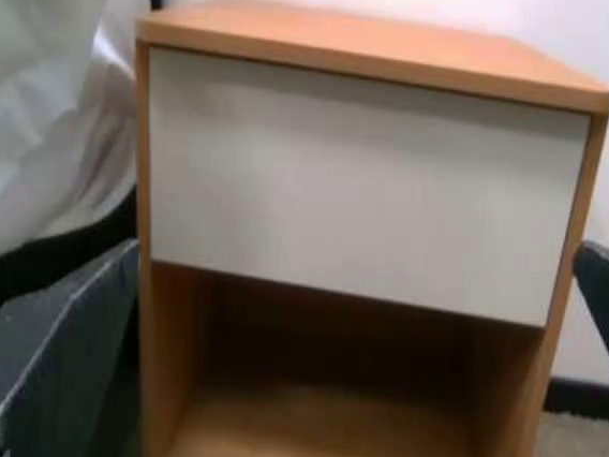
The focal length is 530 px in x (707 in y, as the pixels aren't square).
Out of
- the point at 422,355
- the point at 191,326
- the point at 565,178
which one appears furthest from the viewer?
the point at 422,355

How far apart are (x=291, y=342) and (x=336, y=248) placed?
35.2cm

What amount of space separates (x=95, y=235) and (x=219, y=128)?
174 mm

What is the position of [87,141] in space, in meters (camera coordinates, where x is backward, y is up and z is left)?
(-0.485, 0.060, 0.200)

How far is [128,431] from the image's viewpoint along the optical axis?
70.7 centimetres

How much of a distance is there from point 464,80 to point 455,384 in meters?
0.453

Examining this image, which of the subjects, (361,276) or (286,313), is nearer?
(361,276)

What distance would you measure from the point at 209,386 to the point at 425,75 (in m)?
0.444

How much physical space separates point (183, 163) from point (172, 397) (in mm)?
237

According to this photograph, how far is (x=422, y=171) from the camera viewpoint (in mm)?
437

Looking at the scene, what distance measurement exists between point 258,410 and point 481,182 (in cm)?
37.5

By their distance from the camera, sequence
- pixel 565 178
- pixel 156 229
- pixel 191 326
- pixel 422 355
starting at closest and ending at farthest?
pixel 565 178 < pixel 156 229 < pixel 191 326 < pixel 422 355

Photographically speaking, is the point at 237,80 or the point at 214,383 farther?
the point at 214,383

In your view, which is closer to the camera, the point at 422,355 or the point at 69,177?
the point at 69,177

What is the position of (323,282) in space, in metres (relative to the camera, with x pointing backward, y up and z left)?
(-0.477, -0.037, -0.017)

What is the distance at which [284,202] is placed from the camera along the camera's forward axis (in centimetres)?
46.1

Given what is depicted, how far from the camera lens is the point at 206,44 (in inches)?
16.44

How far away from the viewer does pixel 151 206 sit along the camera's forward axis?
0.481m

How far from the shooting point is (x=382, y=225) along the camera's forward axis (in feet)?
1.493

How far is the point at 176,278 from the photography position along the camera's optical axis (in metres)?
0.571

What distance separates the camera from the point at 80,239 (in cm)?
50.0

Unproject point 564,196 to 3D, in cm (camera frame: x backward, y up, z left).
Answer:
(-43.1, 2.0, -21.5)

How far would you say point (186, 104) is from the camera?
0.449m
